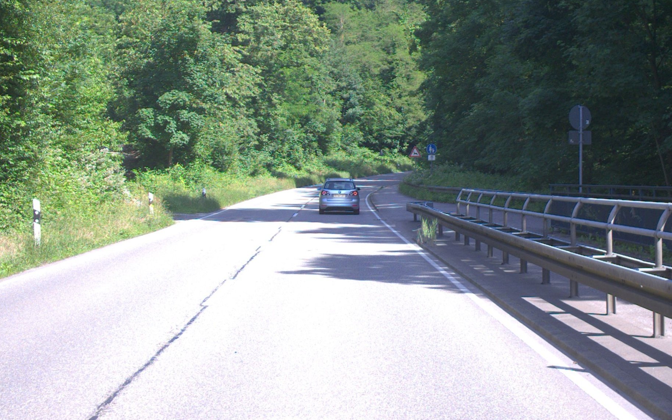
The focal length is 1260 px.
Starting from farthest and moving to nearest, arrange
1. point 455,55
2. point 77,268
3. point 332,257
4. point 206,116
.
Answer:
1. point 455,55
2. point 206,116
3. point 332,257
4. point 77,268

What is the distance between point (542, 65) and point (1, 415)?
50692mm

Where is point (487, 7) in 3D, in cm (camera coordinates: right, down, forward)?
(919, -1216, 7620)

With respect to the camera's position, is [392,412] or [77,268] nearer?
[392,412]

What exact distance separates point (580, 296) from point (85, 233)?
15.4 meters

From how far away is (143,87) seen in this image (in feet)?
212

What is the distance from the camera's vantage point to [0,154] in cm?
2745

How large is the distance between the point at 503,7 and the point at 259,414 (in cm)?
6164

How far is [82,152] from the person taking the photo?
42239 millimetres

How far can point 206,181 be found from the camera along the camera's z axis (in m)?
69.5

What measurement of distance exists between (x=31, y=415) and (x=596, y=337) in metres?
5.53

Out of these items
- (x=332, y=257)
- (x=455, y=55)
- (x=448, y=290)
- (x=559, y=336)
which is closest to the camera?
(x=559, y=336)

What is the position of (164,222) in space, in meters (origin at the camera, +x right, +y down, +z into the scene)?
(-5.24, 0.39, 38.44)

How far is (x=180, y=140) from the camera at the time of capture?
6241 cm

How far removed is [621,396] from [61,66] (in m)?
23.8

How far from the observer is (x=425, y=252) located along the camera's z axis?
2640cm

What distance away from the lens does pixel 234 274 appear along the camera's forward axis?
67.0 ft

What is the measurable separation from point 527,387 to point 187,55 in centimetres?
5433

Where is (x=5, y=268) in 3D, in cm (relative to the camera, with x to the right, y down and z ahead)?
(-527, 94, 2004)

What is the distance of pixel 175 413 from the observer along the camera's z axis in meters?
8.37

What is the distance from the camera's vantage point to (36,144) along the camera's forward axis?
28.3 metres

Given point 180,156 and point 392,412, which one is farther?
point 180,156

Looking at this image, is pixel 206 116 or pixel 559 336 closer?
pixel 559 336
